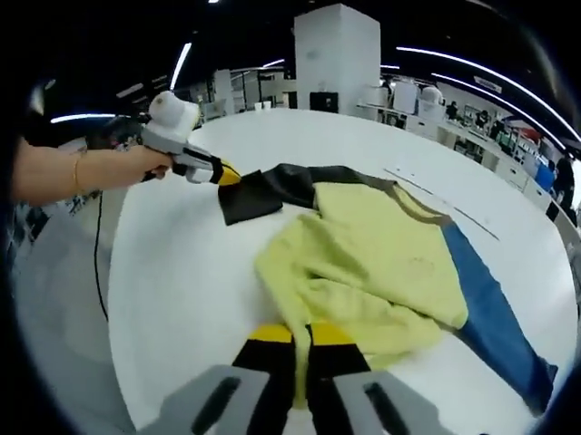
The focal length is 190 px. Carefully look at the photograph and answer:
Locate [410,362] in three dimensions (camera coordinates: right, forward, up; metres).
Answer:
(0.096, 0.116, -0.110)

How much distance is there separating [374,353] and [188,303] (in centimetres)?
18.8

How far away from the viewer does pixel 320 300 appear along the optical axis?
0.143 meters

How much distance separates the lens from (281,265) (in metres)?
0.168

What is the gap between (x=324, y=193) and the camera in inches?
10.70

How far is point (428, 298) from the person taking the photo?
14.8 centimetres

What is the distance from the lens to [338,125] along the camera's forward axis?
721 mm

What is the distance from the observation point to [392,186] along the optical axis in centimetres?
30.9

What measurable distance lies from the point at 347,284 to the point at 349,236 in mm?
57

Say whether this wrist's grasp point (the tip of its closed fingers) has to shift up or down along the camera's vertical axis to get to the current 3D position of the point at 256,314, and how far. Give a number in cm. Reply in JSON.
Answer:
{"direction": "down", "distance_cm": 2.1}

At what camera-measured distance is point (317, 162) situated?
41.1 cm

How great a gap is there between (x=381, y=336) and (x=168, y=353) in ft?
0.657

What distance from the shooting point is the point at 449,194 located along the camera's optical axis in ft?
1.019

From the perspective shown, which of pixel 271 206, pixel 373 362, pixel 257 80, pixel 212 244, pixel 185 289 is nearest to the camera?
pixel 373 362

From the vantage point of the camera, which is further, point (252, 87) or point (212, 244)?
point (252, 87)

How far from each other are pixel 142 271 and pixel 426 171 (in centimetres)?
61.6

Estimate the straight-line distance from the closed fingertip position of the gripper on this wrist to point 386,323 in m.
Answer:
0.065

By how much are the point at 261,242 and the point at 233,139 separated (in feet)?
1.960

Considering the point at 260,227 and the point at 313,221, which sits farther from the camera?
the point at 260,227

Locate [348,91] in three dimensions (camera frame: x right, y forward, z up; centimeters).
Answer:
(63.7, 190.1, 183.8)

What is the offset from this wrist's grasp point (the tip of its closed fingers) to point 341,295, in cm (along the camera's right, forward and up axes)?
(2.3, 1.8, 0.6)

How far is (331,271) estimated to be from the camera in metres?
0.169

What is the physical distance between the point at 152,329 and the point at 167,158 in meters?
0.216

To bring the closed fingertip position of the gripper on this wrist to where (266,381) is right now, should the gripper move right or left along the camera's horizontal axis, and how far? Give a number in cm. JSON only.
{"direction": "left", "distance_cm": 2.3}

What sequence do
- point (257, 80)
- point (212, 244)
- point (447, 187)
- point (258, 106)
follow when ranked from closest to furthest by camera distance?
1. point (212, 244)
2. point (447, 187)
3. point (258, 106)
4. point (257, 80)

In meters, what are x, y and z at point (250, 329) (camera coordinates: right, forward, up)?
(-0.044, 0.155, -0.087)

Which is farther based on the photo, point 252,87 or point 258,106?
point 252,87
